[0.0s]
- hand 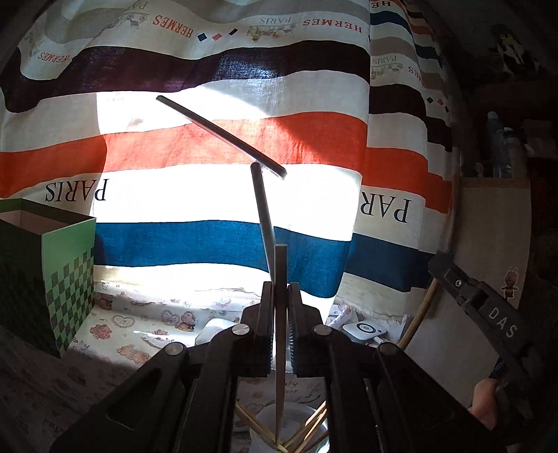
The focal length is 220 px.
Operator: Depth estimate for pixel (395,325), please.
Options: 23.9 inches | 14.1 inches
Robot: 14.1 inches
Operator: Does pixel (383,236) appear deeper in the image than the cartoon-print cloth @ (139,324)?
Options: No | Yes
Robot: Yes
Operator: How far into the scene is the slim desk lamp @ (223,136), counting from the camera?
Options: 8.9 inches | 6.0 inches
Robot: 8.9 inches
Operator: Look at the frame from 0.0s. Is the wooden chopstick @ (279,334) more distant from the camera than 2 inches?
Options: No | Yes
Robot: Yes
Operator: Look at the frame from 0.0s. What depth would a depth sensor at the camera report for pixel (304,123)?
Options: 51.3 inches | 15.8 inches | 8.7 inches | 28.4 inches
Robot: 8.7 inches
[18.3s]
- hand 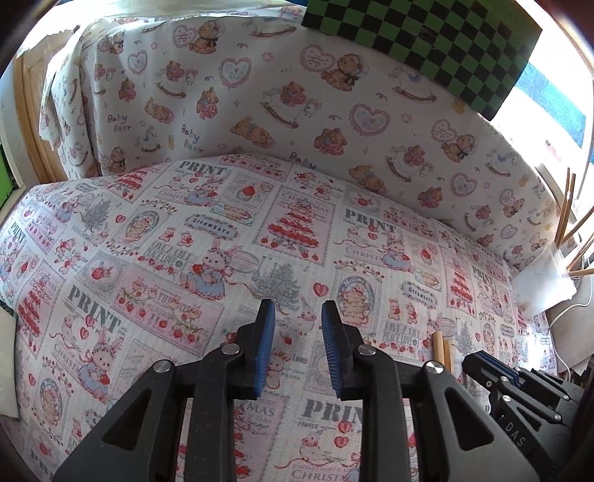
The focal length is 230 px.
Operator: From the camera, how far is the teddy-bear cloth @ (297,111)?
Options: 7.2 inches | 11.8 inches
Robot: 7.2 inches
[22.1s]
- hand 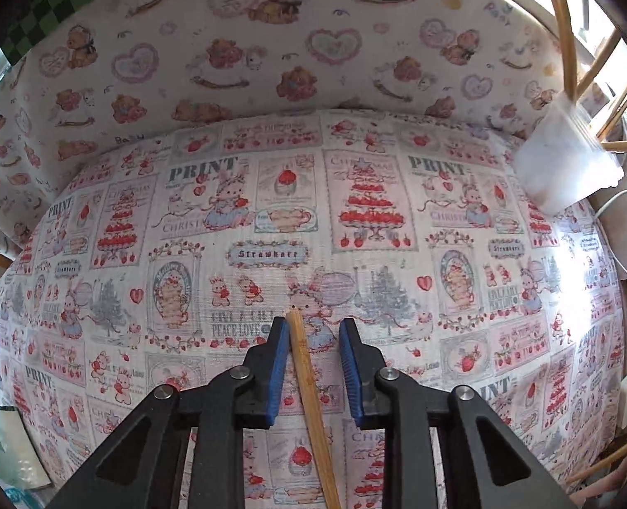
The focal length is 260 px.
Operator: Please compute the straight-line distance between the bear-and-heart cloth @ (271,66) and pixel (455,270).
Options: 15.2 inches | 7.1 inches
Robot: 7.1 inches
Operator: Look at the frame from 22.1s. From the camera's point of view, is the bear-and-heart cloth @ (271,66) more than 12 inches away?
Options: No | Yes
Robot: No
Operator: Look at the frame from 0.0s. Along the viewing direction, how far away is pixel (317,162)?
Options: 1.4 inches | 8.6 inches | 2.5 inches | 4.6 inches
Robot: 8.6 inches
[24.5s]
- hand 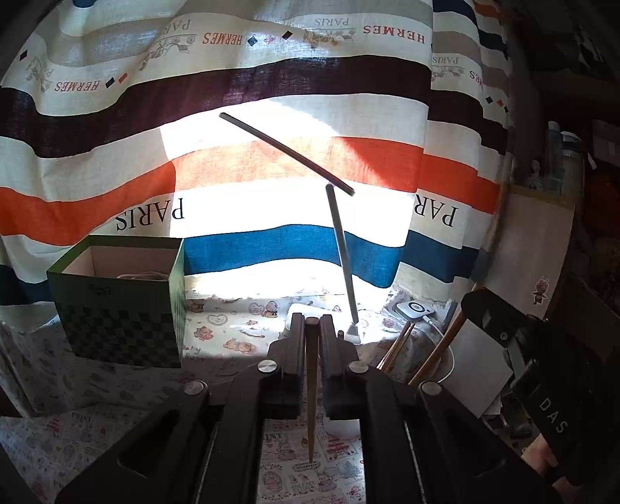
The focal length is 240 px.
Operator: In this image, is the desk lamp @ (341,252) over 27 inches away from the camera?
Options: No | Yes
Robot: No
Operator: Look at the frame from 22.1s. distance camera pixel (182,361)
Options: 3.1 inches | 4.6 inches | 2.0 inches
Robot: 4.6 inches
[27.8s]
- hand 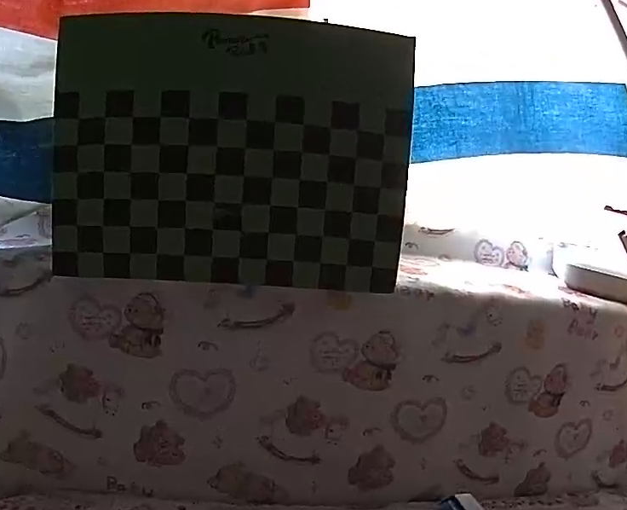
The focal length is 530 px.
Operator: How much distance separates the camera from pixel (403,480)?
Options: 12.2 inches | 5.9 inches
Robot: 12.2 inches
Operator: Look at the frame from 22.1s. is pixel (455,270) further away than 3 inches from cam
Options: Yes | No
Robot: Yes
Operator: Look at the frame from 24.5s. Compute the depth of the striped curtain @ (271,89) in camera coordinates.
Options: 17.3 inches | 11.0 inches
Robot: 11.0 inches
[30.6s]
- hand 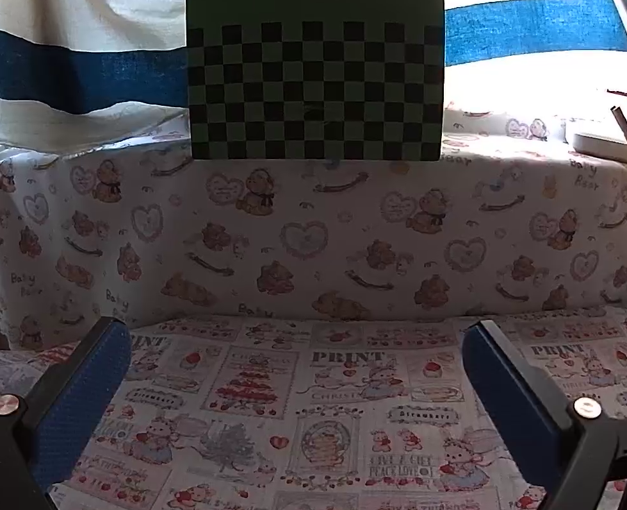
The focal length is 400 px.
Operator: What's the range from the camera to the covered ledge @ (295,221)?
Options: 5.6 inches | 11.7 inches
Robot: 11.7 inches
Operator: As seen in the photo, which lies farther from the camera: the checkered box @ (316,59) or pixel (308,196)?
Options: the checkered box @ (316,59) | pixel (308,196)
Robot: pixel (308,196)
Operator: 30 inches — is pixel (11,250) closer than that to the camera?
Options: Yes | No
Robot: Yes
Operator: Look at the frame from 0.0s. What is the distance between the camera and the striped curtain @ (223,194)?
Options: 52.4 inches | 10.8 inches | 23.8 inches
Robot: 10.8 inches
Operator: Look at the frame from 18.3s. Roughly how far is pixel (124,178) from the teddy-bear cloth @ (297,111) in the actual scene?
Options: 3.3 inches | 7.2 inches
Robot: 7.2 inches
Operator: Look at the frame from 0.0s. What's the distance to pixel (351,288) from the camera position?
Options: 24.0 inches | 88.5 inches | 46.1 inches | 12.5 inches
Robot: 12.5 inches
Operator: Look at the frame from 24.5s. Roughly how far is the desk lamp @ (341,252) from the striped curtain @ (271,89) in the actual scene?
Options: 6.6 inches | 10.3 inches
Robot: 10.3 inches
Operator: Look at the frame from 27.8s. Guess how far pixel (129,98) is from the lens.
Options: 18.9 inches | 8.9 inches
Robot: 8.9 inches
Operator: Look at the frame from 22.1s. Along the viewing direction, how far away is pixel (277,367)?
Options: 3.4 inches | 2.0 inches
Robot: 3.4 inches
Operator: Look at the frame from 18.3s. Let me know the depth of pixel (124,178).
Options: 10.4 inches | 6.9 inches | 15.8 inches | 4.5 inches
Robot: 6.9 inches
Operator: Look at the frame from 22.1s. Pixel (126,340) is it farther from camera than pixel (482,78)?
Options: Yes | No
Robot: No
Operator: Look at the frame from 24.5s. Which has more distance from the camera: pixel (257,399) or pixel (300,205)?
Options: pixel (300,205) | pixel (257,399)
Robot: pixel (300,205)
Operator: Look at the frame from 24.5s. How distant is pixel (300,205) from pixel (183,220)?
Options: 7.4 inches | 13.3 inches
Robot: 7.4 inches
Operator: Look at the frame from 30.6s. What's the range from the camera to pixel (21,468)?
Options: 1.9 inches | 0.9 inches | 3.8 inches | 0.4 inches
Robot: 1.9 inches
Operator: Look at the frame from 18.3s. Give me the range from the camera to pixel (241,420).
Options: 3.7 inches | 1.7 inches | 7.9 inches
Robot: 3.7 inches
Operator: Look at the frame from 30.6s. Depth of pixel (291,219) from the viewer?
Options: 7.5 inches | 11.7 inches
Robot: 11.7 inches
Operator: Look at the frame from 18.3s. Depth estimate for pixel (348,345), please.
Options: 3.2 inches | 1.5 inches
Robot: 3.2 inches
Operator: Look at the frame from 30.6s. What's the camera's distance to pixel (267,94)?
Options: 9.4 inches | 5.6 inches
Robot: 9.4 inches
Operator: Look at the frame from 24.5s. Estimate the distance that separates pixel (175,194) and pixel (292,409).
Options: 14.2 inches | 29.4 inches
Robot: 14.2 inches
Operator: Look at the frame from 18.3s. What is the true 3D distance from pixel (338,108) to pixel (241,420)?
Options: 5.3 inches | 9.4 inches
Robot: 9.4 inches
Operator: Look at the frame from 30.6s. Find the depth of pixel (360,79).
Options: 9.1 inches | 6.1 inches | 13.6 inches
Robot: 9.1 inches
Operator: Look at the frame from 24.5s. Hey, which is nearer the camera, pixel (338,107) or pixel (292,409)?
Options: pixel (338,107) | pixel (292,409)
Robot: pixel (292,409)
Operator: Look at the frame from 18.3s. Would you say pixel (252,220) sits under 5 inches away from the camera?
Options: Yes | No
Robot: No
